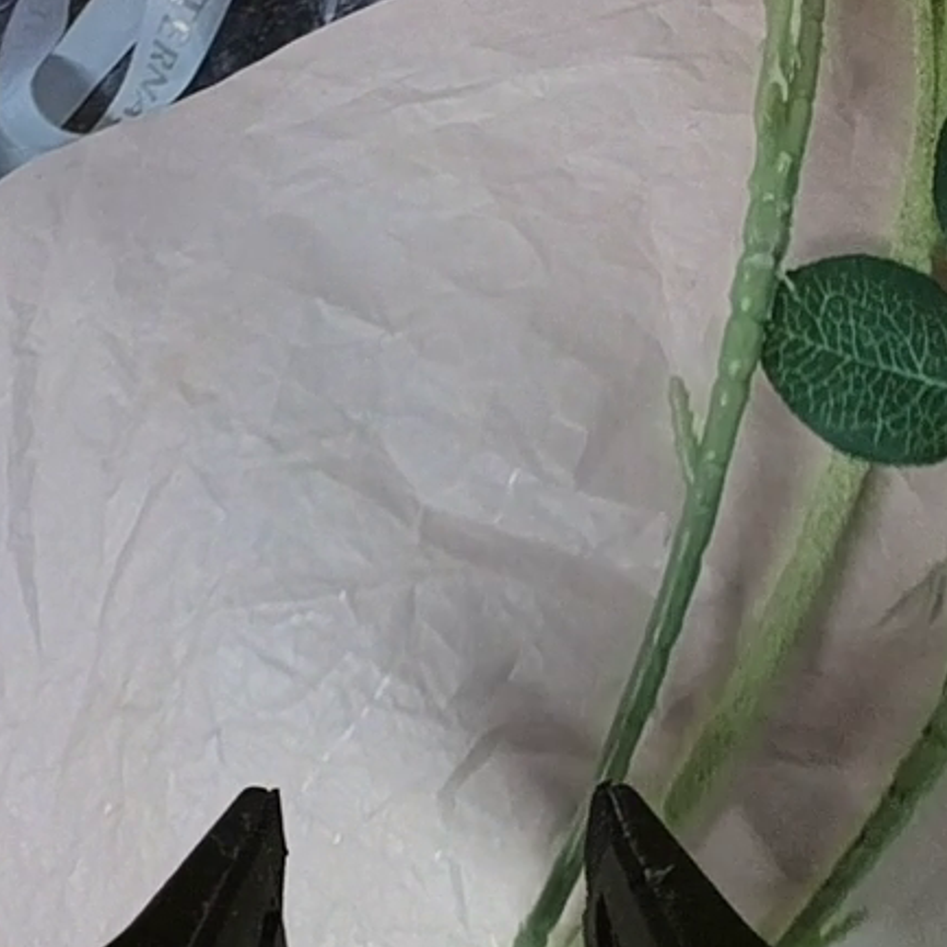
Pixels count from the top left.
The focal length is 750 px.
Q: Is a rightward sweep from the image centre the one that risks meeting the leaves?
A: Yes
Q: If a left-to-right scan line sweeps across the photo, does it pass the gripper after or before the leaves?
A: Before
